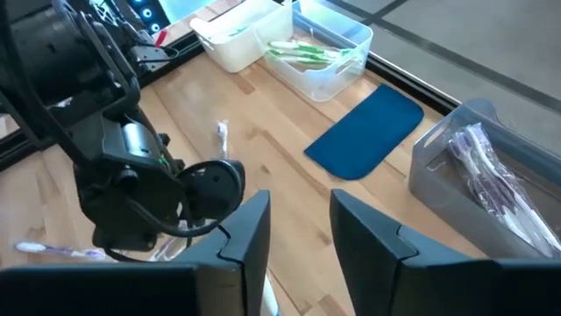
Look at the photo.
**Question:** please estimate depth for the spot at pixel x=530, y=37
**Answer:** It's about 1628 mm away.

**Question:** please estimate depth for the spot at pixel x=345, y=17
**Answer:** It's about 512 mm away.

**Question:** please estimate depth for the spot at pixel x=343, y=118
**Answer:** It's about 487 mm away.

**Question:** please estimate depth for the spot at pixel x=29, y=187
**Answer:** It's about 532 mm away.

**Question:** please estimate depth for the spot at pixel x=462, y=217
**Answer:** It's about 331 mm away.

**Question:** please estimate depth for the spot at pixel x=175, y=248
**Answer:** It's about 407 mm away.

